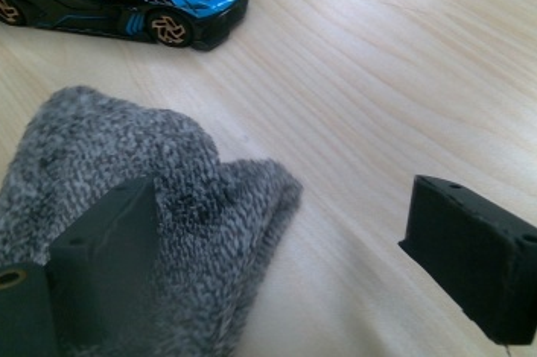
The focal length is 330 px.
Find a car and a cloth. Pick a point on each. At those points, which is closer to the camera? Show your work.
Car: pixel (120, 11), depth: about 16.0 cm
Cloth: pixel (158, 166), depth: about 9.7 cm
Comparison: 9.7 < 16.0
Closer to the camera: cloth
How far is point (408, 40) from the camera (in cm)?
17.8
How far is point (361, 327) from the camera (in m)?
0.115
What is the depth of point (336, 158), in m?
0.144
